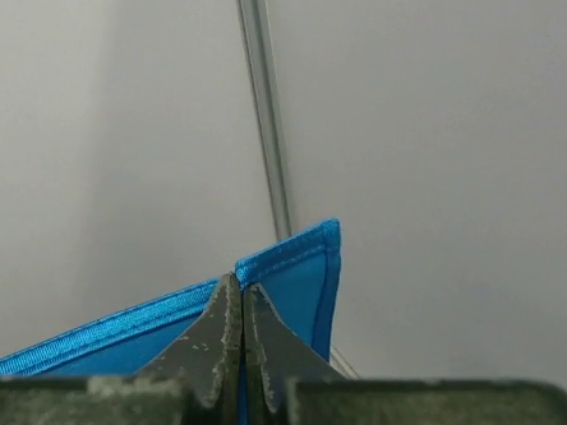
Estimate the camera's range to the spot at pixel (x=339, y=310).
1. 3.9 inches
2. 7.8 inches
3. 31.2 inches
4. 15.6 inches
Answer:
3. 31.2 inches
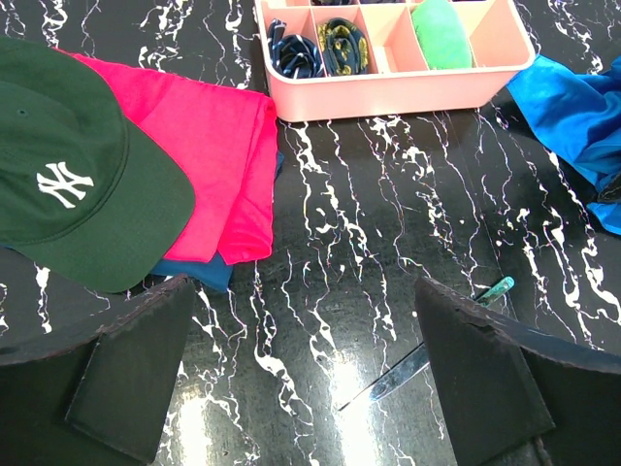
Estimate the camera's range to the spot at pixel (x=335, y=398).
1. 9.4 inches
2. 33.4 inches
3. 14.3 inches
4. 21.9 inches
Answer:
3. 14.3 inches
